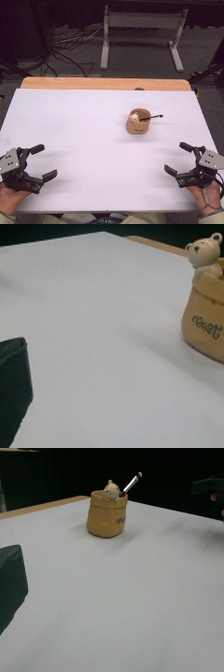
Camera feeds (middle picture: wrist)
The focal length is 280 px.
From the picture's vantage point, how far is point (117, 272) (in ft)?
1.537

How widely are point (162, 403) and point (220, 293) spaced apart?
10.0 cm

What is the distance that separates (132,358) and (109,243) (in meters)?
0.422

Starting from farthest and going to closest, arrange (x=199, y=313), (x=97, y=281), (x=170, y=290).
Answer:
(x=97, y=281) > (x=170, y=290) > (x=199, y=313)

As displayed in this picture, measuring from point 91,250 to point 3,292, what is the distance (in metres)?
0.237

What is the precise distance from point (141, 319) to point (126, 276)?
0.144 metres

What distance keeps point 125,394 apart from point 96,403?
2.4cm

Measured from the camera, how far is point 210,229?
1.486 metres

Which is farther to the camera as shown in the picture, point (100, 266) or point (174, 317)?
point (100, 266)

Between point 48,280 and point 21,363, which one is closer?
point 21,363

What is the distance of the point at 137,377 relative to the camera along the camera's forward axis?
9.56 inches

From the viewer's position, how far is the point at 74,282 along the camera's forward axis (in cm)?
43.4

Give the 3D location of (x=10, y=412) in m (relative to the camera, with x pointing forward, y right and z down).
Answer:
(0.079, -0.027, 0.020)

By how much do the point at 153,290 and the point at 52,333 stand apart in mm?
167

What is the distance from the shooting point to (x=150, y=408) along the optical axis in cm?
21.2

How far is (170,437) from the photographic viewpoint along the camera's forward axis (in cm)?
18.9

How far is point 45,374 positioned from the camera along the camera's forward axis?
0.250m

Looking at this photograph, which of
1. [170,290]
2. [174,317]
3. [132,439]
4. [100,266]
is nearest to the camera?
[132,439]

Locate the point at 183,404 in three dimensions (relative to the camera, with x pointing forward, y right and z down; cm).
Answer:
(21.3, 5.5, 5.3)

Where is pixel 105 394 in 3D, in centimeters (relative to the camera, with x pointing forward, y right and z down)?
(22.7, -0.4, 4.6)

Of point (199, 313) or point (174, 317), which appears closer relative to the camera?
point (199, 313)

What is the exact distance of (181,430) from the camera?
0.193 metres

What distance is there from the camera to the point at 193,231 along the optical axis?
152.3cm
